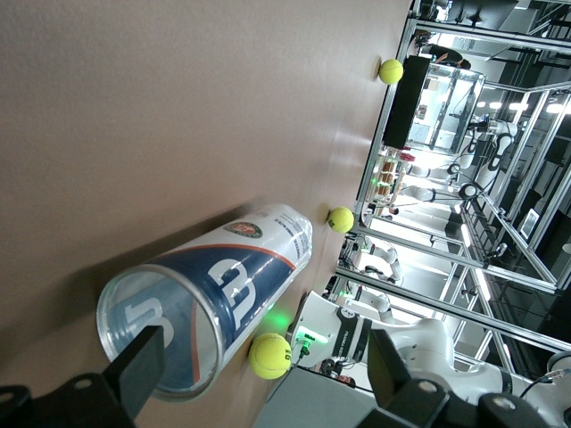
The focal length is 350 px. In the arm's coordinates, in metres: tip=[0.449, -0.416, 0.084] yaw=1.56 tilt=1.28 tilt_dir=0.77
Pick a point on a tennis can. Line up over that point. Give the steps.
Tennis can: pixel (210, 303)
Spot straight below the gripper: (119, 287)
Gap right in the picture ≈ 0.011 m
Gap up in the picture ≈ -0.001 m
Picture right, in the arm's axes = (cos(yaw), sin(yaw)) = (cos(1.56), sin(1.56)) = (0.011, 1.000)
Picture up, in the arm's axes = (-sin(yaw), cos(yaw)) = (-1.000, 0.011)
Move = gap right × picture right + gap up × picture up = 0.011 × (0.011, 1.000) + (-0.001) × (-1.000, 0.011) = (0.001, 0.011) m
New position = tip + move = (0.449, -0.416) + (0.001, 0.011) = (0.450, -0.405) m
Length of the move = √(0.001² + 0.011²) = 0.011 m
Lined up to begin with (within 0.02 m)? 0.011 < 0.02, so yes
